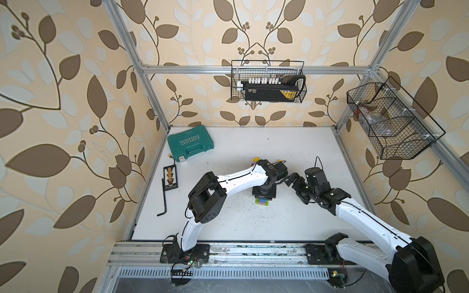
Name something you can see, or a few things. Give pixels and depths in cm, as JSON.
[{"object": "red black cable yellow plug", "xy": [174, 163], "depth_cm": 103.3}, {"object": "black parallel charging board", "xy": [172, 177], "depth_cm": 97.2}, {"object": "green plastic tool case", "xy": [185, 145], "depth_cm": 107.3}, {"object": "aluminium base rail", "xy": [260, 260], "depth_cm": 74.4}]
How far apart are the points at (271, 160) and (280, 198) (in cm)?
23.0
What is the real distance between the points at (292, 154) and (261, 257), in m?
0.579
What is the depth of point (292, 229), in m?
0.842
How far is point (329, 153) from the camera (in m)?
1.093
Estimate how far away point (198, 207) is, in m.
0.514
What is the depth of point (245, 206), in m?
0.891
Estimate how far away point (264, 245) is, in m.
0.783
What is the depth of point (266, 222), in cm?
84.4
